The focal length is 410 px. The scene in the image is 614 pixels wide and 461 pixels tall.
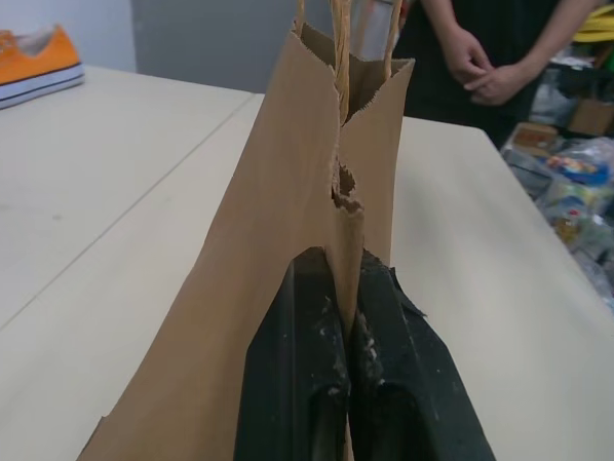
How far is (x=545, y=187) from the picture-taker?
129.8 cm

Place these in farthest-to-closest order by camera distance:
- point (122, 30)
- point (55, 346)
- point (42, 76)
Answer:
1. point (122, 30)
2. point (42, 76)
3. point (55, 346)

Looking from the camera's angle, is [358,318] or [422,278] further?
[422,278]

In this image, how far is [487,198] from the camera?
1.396ft

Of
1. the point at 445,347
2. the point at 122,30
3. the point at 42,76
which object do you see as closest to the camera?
the point at 445,347

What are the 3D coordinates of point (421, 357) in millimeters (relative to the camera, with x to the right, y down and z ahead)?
(17, 19, 62)

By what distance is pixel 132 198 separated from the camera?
346mm

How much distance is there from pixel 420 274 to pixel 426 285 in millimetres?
12

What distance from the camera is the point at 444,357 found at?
63 mm

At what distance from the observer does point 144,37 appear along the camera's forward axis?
2.832ft

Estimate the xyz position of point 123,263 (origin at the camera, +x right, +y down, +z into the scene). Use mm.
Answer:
(-125, 22, 274)

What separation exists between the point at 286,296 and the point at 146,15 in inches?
37.97

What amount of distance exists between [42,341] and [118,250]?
3.37 inches

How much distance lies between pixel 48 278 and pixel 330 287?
25.0 cm

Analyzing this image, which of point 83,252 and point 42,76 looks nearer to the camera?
point 83,252

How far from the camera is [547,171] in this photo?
1.311 metres

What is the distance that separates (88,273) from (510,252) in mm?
327

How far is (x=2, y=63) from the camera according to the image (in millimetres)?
473

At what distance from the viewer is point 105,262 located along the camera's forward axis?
10.76 inches

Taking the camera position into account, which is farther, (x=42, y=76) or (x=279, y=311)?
(x=42, y=76)

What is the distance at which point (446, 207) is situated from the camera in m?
0.402

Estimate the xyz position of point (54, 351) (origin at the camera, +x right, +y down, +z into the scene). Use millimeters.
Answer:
(-133, 64, 209)

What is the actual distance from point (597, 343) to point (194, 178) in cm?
34.7
